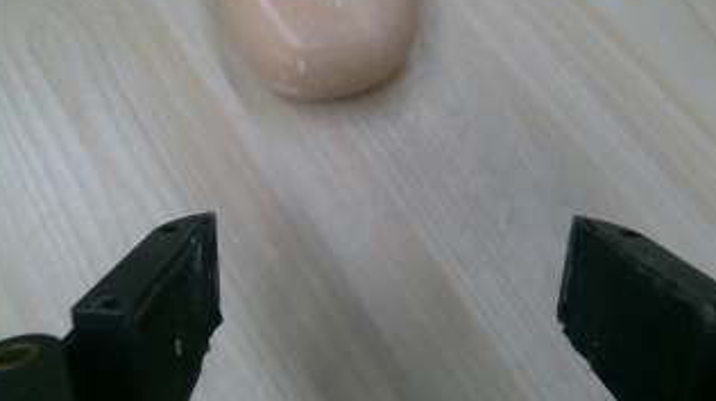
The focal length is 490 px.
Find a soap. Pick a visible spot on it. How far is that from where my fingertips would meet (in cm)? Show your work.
Where the fingertips would meet: at (380, 234), depth ≈ 11.2 cm
Soap: at (316, 7), depth ≈ 12.8 cm
Forward = object depth - fingertip depth = 12.8 - 11.2 = 1.6 cm
Right of the fingertips ≈ -1.5 cm
Down from the fingertips ≈ -5.8 cm
Straight-line distance = sqrt(forward^2 + right^2 + down^2) = sqrt(1.6^2 + (-1.5)^2 + (-5.8)^2) = 6.2 cm
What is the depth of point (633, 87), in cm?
15.0
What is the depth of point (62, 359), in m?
0.060
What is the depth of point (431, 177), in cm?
14.5
